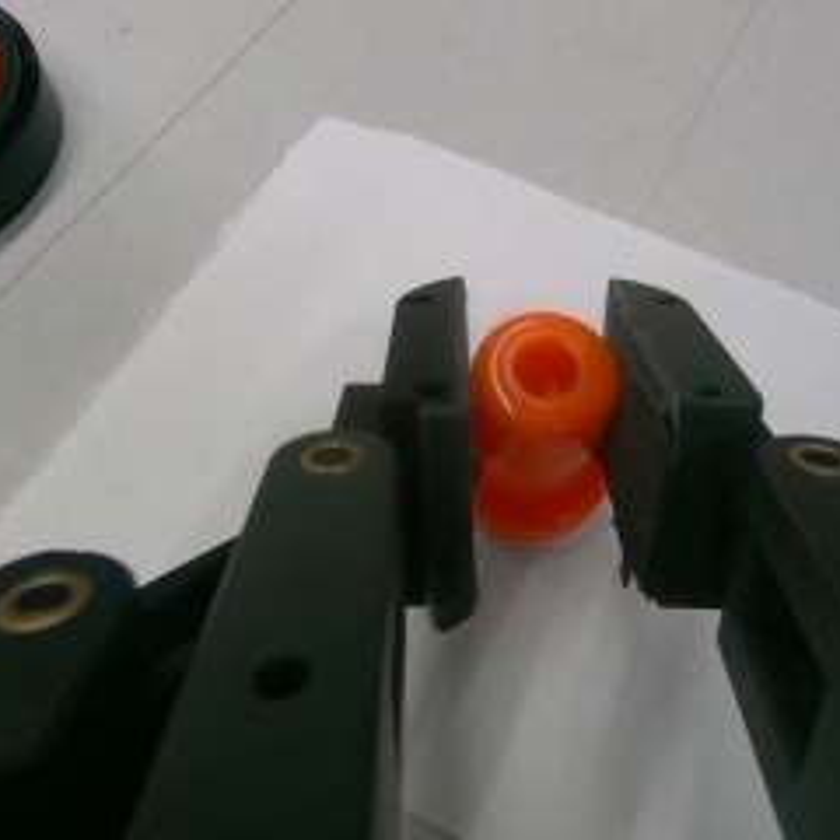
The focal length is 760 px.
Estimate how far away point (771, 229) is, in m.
0.15
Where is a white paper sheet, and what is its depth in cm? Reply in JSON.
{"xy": [572, 719], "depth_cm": 10.5}
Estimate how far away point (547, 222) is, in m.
0.14
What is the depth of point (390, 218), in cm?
14.2
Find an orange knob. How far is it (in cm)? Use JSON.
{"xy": [540, 365], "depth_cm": 10.4}
